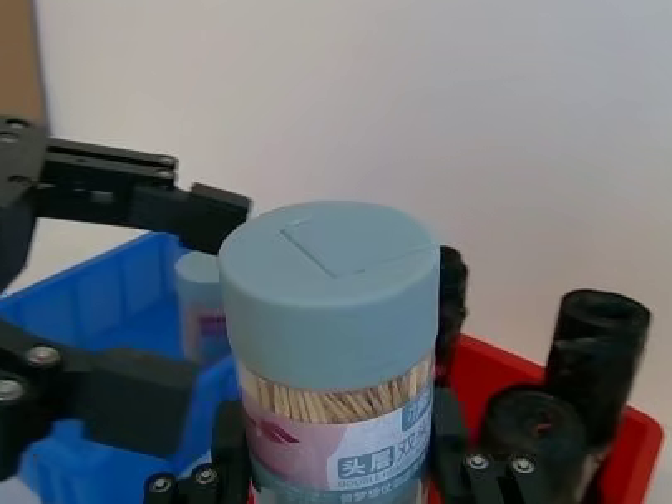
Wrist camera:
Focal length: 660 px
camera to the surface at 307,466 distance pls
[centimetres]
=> approximately 13.6 cm
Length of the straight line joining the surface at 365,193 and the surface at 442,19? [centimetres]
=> approximately 17.4 cm
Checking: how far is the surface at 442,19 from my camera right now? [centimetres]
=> approximately 49.2 cm
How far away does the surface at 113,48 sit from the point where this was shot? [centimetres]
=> approximately 73.1 cm
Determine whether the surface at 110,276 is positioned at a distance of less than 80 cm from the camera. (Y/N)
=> Y
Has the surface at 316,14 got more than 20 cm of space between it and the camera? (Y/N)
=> Y
